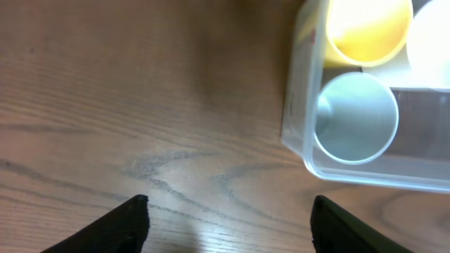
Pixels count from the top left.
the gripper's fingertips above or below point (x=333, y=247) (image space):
Above
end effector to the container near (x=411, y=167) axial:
17 cm
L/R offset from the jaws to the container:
Right by 24 cm
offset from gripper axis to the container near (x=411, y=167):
Right by 24 cm; down by 11 cm
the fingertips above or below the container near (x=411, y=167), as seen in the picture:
Below
